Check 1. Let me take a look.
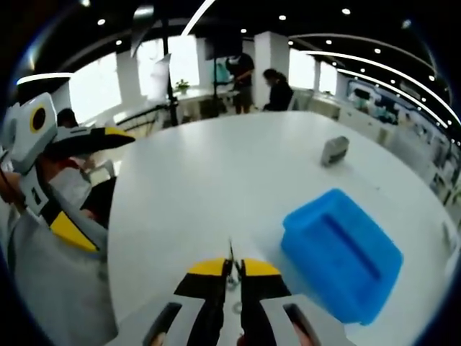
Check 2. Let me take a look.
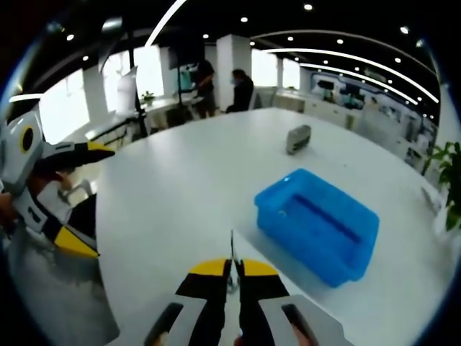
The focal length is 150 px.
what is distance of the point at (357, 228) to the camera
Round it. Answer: About 0.18 metres
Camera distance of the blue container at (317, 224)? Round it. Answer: About 0.21 metres
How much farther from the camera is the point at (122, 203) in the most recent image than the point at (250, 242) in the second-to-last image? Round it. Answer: 0.06 metres
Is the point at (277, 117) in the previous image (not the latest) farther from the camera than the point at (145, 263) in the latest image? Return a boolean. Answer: True
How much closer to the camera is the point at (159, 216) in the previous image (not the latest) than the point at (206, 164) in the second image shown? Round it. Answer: 0.13 metres
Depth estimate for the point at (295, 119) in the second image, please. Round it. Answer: About 0.76 metres
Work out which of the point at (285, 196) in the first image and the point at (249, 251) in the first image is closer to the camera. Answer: The point at (249, 251) in the first image
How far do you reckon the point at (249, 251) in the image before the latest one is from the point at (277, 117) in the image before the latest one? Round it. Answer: About 0.69 metres
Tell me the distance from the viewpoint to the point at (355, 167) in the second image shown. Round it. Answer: About 0.36 metres
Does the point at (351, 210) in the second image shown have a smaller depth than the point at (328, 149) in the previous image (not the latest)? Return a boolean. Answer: True
